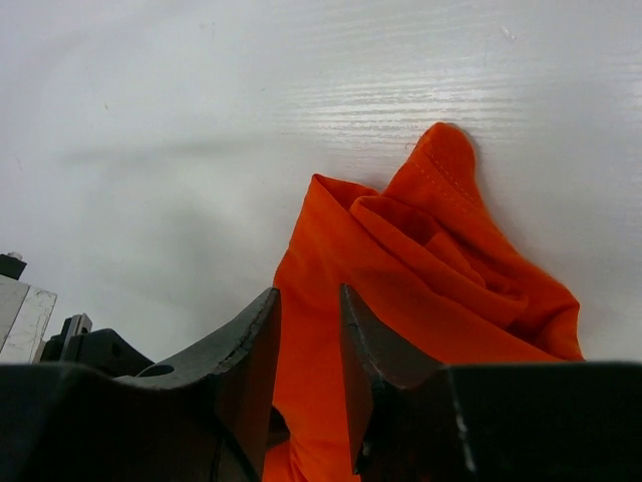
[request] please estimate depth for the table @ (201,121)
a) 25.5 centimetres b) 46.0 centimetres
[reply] a
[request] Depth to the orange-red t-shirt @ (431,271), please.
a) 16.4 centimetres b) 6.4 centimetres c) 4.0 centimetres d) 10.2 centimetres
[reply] a
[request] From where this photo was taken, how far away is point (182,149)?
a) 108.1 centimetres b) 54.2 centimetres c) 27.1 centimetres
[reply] c
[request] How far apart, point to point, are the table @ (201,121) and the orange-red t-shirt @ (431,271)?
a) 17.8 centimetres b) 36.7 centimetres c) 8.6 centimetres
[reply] a
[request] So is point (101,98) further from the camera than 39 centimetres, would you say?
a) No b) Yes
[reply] a
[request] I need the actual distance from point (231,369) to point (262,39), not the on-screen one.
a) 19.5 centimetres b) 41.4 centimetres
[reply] a
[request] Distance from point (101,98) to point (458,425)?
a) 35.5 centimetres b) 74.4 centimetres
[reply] a
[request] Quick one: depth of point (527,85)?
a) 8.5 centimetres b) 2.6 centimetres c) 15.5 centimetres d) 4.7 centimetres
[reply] c
